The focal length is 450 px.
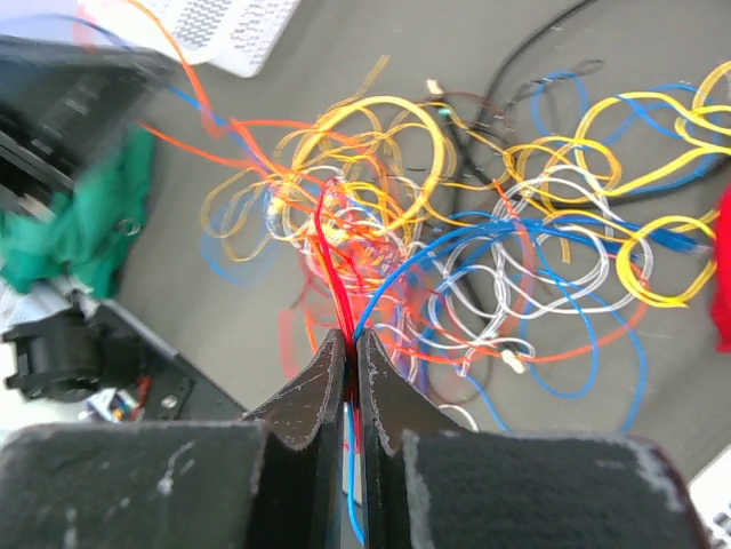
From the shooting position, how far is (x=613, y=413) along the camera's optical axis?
14.71 inches

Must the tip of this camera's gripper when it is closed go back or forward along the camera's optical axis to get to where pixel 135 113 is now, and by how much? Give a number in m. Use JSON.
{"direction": "forward", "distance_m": 0.090}

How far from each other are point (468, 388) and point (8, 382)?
43.8 centimetres

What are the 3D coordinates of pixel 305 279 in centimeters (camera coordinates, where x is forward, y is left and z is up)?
(50.4, 6.7, -0.1)

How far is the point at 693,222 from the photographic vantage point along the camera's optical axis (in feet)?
1.21

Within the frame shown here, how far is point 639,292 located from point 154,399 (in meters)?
0.54

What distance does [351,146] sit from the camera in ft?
1.66

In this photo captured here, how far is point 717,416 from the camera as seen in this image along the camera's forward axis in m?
0.35

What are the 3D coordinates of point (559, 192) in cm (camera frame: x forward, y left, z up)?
(41.3, -18.0, 7.9)

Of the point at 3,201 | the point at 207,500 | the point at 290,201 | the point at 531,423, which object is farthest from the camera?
the point at 290,201

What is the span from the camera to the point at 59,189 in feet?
0.75

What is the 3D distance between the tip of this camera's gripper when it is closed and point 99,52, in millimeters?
200

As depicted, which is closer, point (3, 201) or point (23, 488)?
point (23, 488)

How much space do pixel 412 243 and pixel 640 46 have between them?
0.908ft

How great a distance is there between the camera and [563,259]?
0.41 m

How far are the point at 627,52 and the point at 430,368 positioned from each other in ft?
1.15

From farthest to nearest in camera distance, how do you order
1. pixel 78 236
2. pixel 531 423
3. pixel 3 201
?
pixel 78 236
pixel 531 423
pixel 3 201

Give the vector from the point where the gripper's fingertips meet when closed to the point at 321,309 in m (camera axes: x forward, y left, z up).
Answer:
(0.342, 0.044, -0.014)

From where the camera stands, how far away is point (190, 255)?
22.51 inches

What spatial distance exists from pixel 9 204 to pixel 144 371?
38.9cm

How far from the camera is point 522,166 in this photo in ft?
1.41

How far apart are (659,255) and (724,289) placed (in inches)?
2.19

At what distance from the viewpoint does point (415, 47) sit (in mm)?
496

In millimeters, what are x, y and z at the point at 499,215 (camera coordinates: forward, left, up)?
(430, -129, 60)

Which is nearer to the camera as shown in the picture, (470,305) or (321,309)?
(470,305)

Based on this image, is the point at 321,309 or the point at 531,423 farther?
the point at 321,309

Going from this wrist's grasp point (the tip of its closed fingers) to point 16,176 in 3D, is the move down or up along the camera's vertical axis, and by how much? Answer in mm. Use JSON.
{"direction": "up", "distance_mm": 69}
